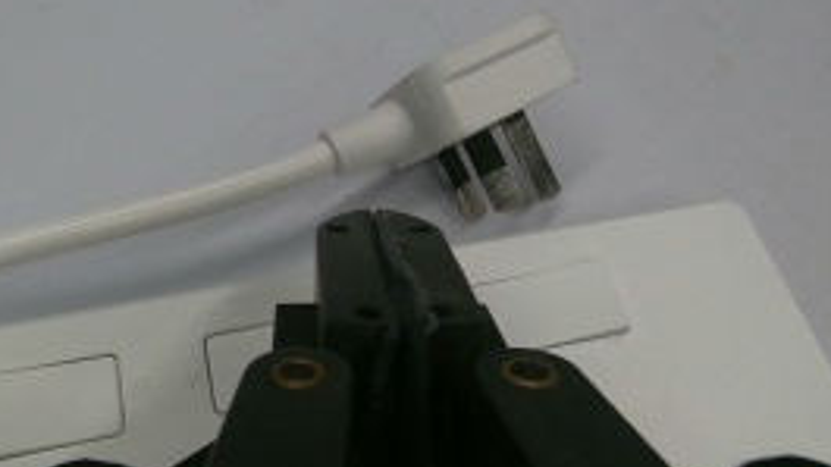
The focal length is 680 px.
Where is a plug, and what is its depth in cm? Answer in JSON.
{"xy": [453, 108], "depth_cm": 12.8}
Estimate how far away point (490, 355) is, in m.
0.076
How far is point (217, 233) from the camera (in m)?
0.151
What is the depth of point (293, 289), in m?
0.111
